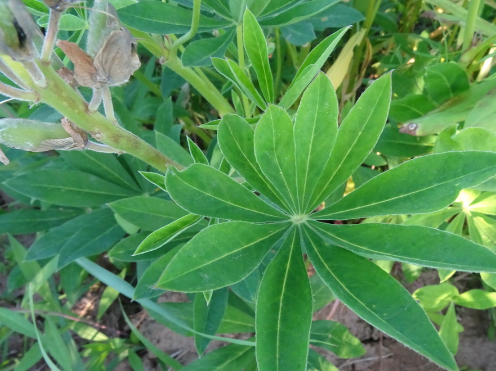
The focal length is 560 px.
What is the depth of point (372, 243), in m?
0.252
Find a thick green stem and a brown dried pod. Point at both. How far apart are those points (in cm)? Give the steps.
Thick green stem: at (90, 120), depth ≈ 22.6 cm
Brown dried pod: at (117, 58), depth ≈ 20.3 cm
Gap across the image ≈ 2.5 cm
Depth gap = 22.6 − 20.3 = 2.3 cm
Total distance = √(gap across the image² + depth gap²) = √(2.5² + 2.3²) = 3.4 cm
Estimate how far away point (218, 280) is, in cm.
24.6
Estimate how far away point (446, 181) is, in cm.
24.2
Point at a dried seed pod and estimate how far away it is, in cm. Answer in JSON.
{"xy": [30, 135], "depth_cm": 21.2}
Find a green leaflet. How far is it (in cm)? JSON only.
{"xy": [412, 247], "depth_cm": 23.9}
